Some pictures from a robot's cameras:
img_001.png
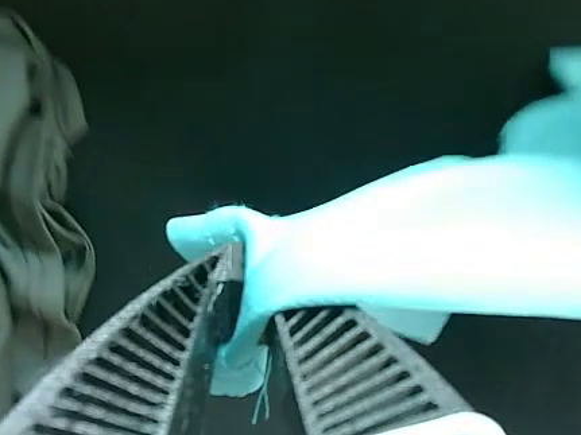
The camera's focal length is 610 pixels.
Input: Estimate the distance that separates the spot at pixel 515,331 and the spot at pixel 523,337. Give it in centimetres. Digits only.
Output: 0.5
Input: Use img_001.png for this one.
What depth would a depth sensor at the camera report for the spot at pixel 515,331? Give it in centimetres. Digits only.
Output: 34.5
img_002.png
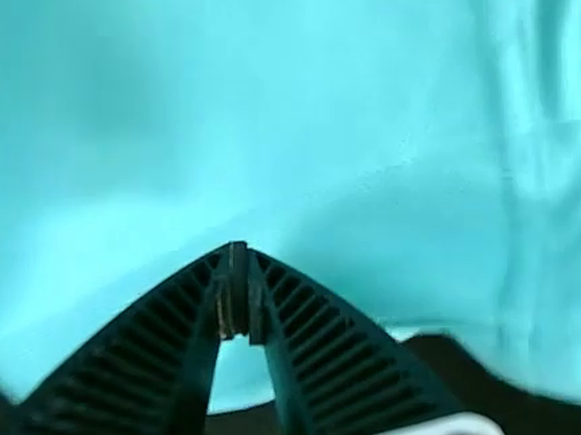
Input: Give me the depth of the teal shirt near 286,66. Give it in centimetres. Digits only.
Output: 15.7
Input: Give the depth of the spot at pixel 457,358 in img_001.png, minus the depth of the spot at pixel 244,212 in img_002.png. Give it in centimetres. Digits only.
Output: 18.2
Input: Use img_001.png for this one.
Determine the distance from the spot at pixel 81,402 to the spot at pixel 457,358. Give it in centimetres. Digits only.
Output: 30.3
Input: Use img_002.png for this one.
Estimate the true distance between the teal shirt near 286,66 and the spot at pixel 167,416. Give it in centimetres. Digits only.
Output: 9.8
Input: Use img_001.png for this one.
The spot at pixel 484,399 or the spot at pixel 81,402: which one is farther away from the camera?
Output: spot at pixel 484,399
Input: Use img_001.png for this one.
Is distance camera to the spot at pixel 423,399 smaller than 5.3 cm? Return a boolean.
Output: false
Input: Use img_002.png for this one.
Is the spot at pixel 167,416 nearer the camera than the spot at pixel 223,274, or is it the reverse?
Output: spot at pixel 167,416
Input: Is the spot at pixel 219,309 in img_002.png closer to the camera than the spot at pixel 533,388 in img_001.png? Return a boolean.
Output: true
